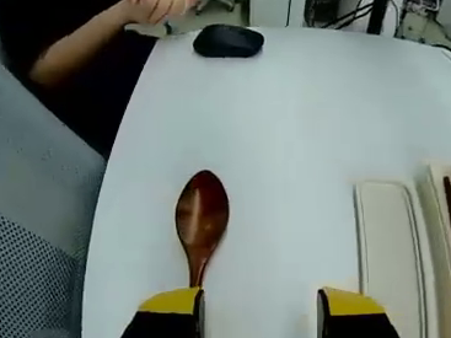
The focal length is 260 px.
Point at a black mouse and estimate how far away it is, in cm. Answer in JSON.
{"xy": [229, 41], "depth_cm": 31.3}
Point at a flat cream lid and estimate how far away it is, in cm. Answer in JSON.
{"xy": [390, 257], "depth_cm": 17.0}
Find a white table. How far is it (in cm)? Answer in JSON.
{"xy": [291, 123], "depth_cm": 25.0}
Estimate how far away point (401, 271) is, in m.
0.163
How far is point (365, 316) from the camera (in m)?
0.081
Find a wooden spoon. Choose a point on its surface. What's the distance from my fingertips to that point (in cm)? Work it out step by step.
Where the fingertips would meet: pixel (276, 281), depth: about 12.8 cm
Wooden spoon: pixel (199, 226), depth: about 17.2 cm
Forward = object depth - fingertip depth = 17.2 - 12.8 = 4.4 cm
Right of the fingertips: about -4.9 cm
Down from the fingertips: about -2.1 cm
Total distance = sqrt(forward^2 + right^2 + down^2) = sqrt(4.4^2 + (-4.9)^2 + (-2.1)^2) = 6.9 cm
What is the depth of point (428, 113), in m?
0.270
